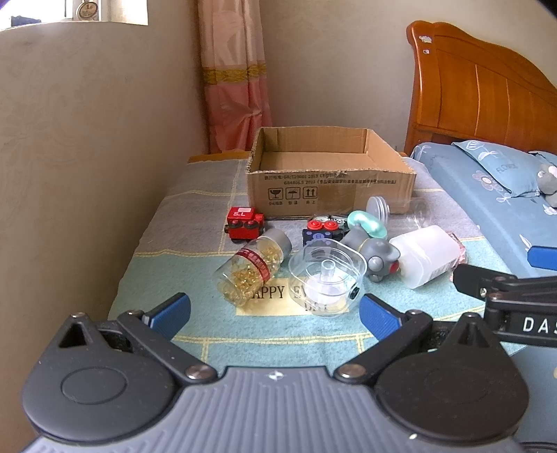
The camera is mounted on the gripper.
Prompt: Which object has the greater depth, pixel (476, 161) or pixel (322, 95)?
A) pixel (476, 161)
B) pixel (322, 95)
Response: B

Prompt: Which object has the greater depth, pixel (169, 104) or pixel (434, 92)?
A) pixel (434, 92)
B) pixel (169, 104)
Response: A

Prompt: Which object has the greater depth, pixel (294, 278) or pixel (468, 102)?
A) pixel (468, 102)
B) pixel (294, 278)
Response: A

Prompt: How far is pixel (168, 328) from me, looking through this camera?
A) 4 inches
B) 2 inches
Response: A

